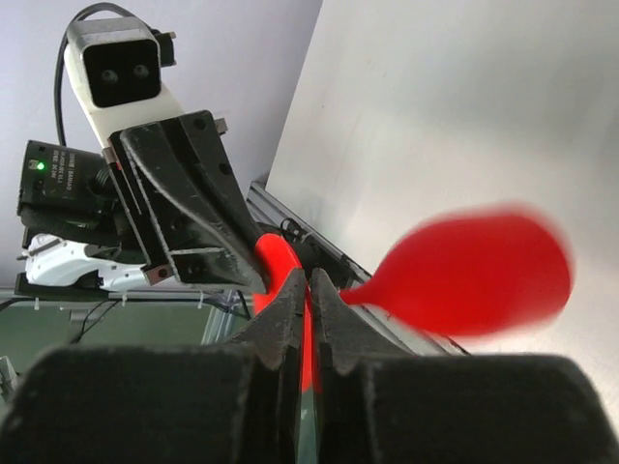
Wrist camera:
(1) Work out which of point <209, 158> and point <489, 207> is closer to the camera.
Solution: point <209, 158>
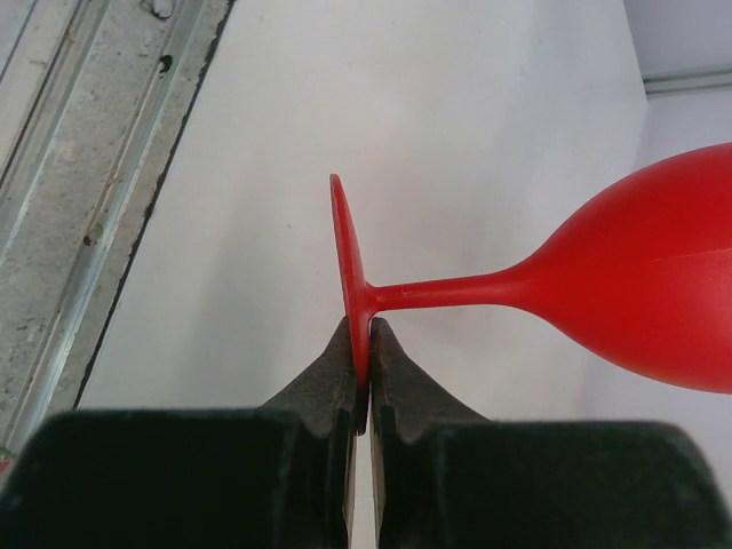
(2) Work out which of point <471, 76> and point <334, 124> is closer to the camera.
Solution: point <334, 124>
